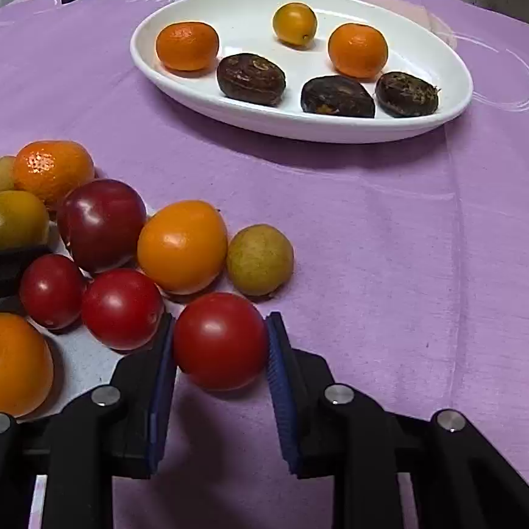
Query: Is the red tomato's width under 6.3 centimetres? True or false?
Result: true
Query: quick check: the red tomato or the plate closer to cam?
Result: the red tomato
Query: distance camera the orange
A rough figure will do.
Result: 10 centimetres
